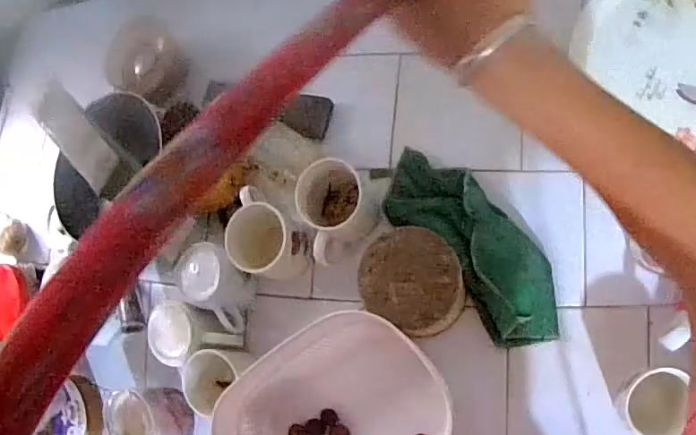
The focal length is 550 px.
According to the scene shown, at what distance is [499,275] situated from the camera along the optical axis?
0.54 metres

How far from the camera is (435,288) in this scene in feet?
1.68

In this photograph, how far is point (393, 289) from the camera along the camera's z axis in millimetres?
520

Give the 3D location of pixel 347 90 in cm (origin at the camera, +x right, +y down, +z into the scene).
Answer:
(-0.4, -15.3, 66.1)

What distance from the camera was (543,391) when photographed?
0.52 m

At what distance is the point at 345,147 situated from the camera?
0.64 m

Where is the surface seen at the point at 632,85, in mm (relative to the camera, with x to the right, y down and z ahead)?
(324, -154, 561)

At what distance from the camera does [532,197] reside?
0.57 meters

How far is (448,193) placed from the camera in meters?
0.58

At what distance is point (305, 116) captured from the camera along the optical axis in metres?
0.65

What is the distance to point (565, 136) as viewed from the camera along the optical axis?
11.27 inches

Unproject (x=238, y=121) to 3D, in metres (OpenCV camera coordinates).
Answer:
(-0.042, -0.034, 0.199)
